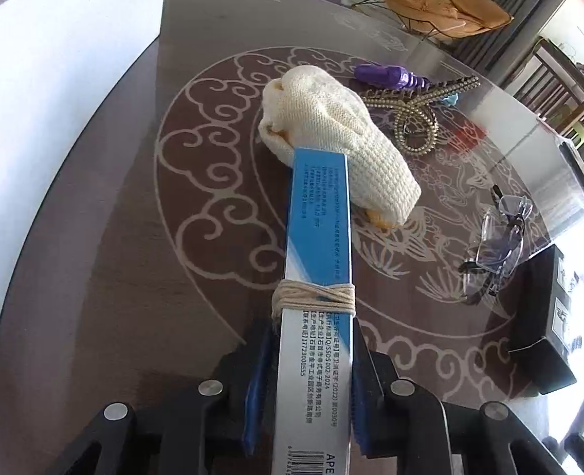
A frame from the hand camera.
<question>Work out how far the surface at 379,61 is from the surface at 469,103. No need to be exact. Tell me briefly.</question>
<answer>Roughly 138 millimetres in a straight line.</answer>
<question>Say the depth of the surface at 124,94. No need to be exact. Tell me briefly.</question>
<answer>Estimated at 171 millimetres.</answer>
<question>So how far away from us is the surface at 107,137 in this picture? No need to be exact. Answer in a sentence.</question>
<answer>The surface at 107,137 sits about 152 millimetres away.</answer>
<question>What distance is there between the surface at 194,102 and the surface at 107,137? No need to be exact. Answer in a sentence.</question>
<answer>I'd say 60 millimetres.</answer>
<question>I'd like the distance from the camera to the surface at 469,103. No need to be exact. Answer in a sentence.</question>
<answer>The camera is 335 millimetres from the surface at 469,103.</answer>
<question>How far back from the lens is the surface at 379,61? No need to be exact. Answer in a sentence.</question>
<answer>It's 301 millimetres away.</answer>
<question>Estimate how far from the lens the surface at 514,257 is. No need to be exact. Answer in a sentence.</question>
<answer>It's about 178 millimetres away.</answer>
